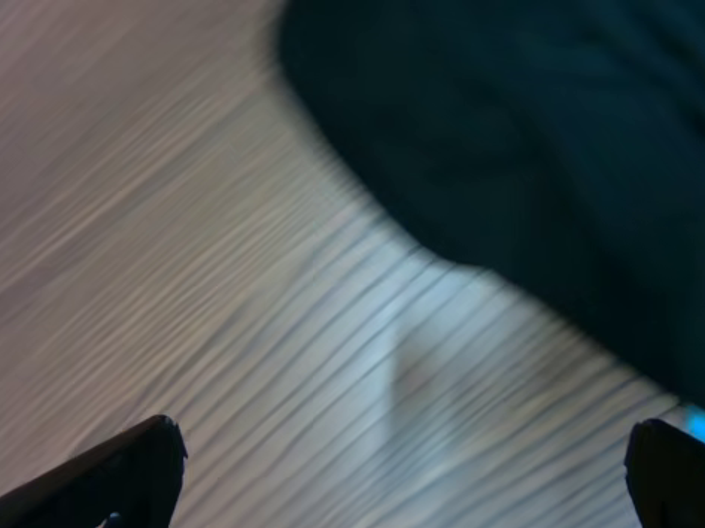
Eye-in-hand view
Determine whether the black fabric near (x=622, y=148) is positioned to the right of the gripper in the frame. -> Yes.
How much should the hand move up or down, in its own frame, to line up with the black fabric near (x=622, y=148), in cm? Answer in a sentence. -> For the arm to point straight at the black fabric near (x=622, y=148), its up/down shift in the end effector's frame is 3.3cm up.
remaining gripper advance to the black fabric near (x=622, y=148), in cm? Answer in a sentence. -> The black fabric near (x=622, y=148) lies ahead of the gripper tips, along the gripper axis, by 12.9cm.
